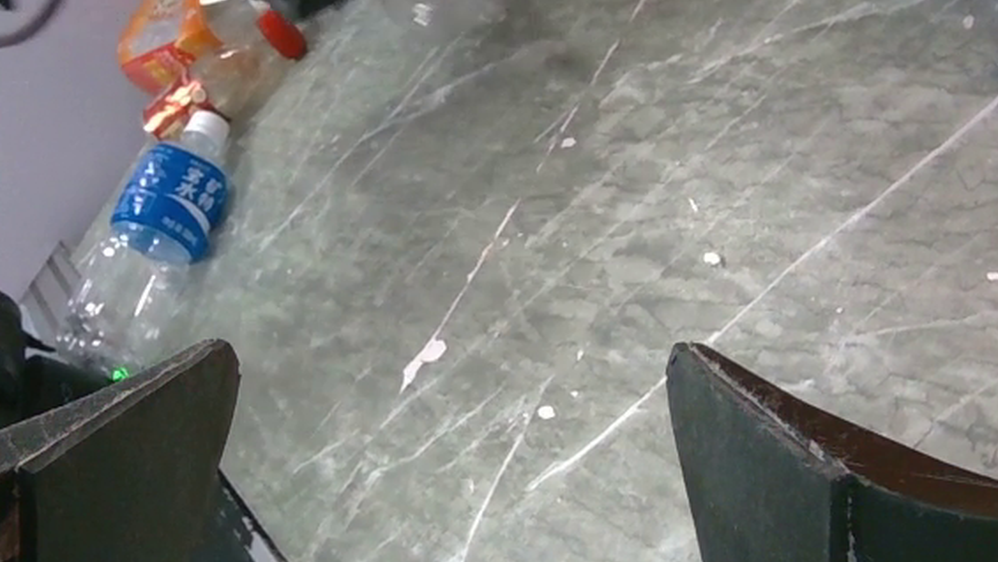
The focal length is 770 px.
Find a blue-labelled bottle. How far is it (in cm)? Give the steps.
Position in the image: (168, 207)
Opposite edges: (95, 368), (206, 112)
Apparent size = sqrt((206 - 95)**2 + (368 - 112)**2) = 279 px
Physical size ~ 21.0 cm
Depth = focal length * physical size / apparent size = 770 * 21.0 / 279 = 58.0 cm
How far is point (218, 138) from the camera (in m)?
0.598
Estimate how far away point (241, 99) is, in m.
0.629
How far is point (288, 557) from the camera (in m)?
0.384
